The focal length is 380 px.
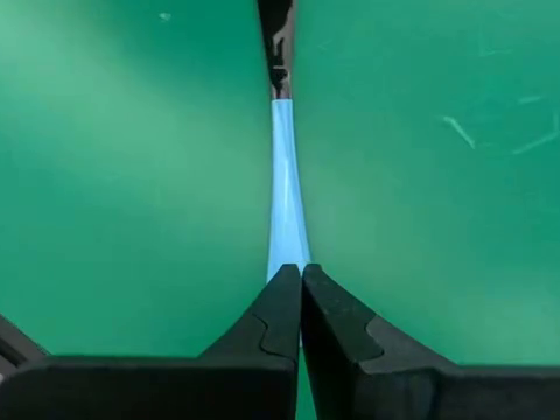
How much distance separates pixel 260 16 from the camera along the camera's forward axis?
0.591 feet

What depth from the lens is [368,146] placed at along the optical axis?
16.8 cm

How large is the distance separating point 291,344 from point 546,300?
13.8 centimetres

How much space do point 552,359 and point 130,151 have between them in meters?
0.20

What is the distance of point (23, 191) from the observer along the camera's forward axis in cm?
17.2

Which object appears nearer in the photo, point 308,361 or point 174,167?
point 308,361

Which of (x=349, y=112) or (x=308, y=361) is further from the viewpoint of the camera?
(x=349, y=112)

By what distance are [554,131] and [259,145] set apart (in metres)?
0.12

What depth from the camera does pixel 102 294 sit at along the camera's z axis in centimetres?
16.1

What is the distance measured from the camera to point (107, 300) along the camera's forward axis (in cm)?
16.1

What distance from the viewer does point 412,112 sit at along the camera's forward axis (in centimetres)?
16.9

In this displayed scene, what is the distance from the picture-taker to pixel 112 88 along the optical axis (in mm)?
180

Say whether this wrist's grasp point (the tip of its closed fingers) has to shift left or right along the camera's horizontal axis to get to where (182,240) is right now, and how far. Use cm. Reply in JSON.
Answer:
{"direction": "left", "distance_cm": 4.8}

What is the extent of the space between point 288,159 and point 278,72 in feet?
0.14

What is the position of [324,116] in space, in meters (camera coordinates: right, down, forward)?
(0.020, -0.042, 0.171)

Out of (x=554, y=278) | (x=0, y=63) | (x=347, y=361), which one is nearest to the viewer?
(x=347, y=361)

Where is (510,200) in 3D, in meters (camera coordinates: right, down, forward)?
(0.095, -0.004, 0.159)

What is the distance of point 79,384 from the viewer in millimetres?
34

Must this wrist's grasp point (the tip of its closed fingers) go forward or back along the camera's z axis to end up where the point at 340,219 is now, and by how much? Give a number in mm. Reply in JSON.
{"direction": "forward", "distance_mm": 53}

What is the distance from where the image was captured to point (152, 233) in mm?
166

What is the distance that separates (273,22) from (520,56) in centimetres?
11.2

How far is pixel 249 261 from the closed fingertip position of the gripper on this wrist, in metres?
0.06

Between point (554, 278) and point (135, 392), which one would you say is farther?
point (554, 278)

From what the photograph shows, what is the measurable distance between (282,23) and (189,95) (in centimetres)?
5.6

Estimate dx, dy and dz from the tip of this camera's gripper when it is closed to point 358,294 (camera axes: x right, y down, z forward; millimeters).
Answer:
(27, 16, 47)

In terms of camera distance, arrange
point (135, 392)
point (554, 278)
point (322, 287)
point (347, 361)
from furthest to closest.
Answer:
1. point (554, 278)
2. point (322, 287)
3. point (347, 361)
4. point (135, 392)

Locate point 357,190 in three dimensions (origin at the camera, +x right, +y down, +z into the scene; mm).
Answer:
(33, -8, 165)
